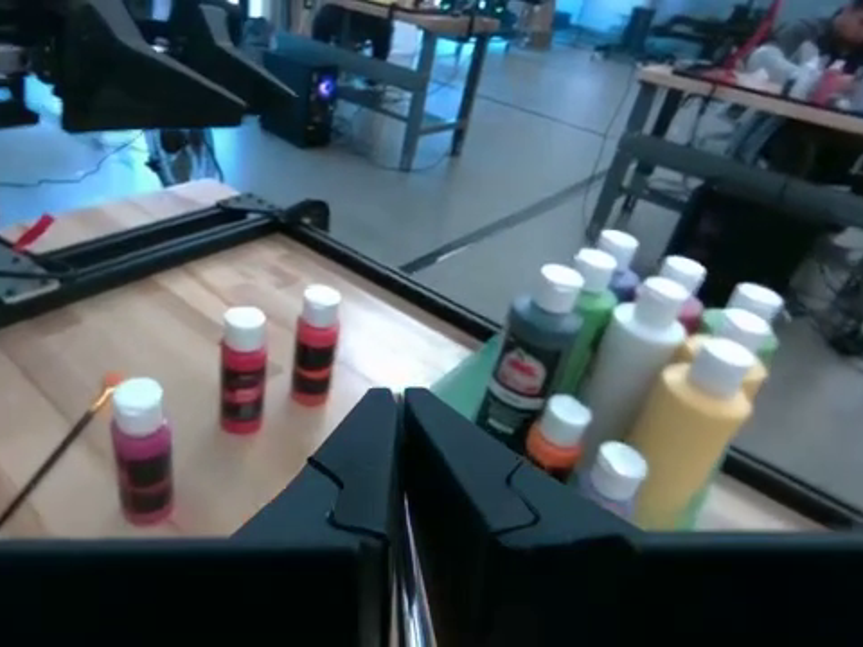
the magenta bottle at (x=139, y=430) distance from lens: 329 millimetres
the magenta bottle at (x=139, y=430) est. width: 32 millimetres
